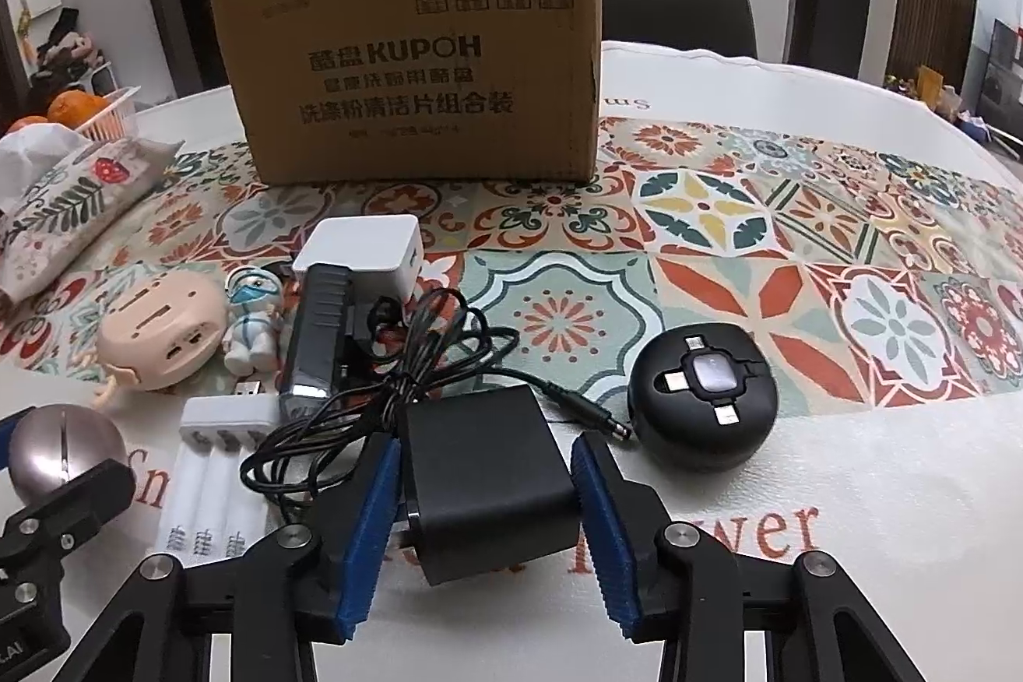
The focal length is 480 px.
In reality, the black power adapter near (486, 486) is 3.9cm wide.
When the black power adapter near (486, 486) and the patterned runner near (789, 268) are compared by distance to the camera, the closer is the black power adapter.
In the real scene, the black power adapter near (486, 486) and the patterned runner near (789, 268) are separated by 20.3cm, point to point.
